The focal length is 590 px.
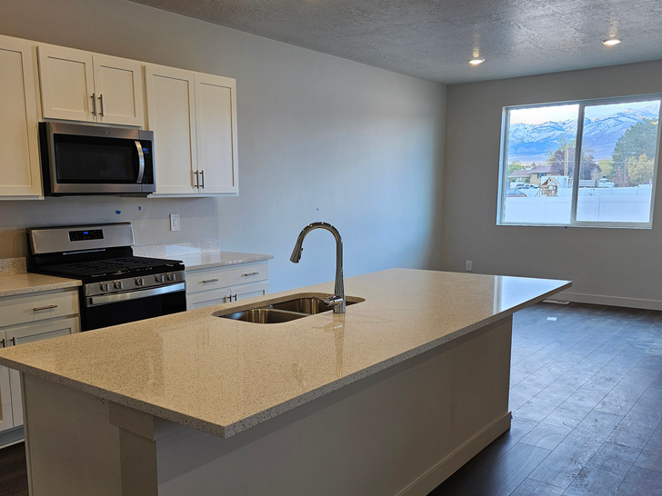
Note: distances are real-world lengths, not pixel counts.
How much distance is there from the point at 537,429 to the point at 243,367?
7.53 ft

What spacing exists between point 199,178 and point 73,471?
2.66 metres

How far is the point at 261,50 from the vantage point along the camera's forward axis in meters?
4.91

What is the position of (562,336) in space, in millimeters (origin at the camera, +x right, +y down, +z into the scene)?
(2065, 800, 5339)

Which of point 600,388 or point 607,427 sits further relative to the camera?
point 600,388

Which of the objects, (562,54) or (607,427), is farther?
(562,54)

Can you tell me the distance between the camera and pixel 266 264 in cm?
426

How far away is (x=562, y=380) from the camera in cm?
414

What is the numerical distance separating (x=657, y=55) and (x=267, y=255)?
14.7 ft

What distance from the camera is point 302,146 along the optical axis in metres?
5.39

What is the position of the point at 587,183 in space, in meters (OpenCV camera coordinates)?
(2.91, -0.73, 6.92)

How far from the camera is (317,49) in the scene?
5.41 metres

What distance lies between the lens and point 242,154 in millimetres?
4775

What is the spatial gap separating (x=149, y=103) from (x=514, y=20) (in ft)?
9.14

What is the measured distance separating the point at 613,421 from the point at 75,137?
3.44m

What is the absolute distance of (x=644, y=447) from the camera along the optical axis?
3066mm

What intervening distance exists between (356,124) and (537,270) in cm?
293

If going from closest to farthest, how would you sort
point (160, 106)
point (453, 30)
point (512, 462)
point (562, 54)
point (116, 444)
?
point (116, 444) → point (512, 462) → point (160, 106) → point (453, 30) → point (562, 54)

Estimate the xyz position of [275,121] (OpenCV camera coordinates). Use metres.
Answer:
(-0.48, -1.08, 5.08)

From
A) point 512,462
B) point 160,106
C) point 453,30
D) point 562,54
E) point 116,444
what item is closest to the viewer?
point 116,444

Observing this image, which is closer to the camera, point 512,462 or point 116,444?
point 116,444

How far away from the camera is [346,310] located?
239cm

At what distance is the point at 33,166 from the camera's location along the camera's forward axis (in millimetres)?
3084
